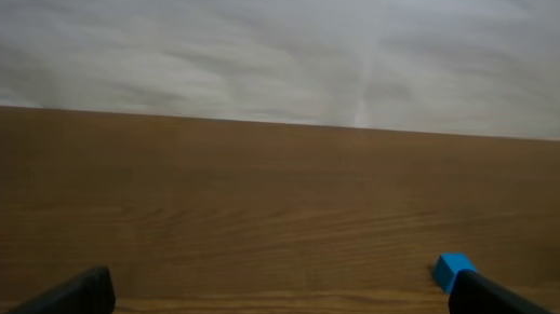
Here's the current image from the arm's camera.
From the pale wall at (x=263, y=41) to the surface at (x=518, y=254) it is 46.7 centimeters.
Comparing the surface at (x=518, y=254) and the pale wall at (x=263, y=41), the smaller distance from the camera belongs to the surface at (x=518, y=254).
The distance between the camera and the surface at (x=490, y=38) comes out to 63.0 centimeters.
Between the surface at (x=345, y=120) and the surface at (x=114, y=313), the nearer to the camera turns out to be the surface at (x=114, y=313).
Ranking the surface at (x=18, y=165) and the surface at (x=3, y=108) by depth, the farther comes out as the surface at (x=3, y=108).
Relative to the camera, the surface at (x=312, y=208) sits at a depth of 43.3 centimeters.
The real-world distance between the surface at (x=345, y=120) and the surface at (x=114, y=313) is approximately 51.7 centimeters.
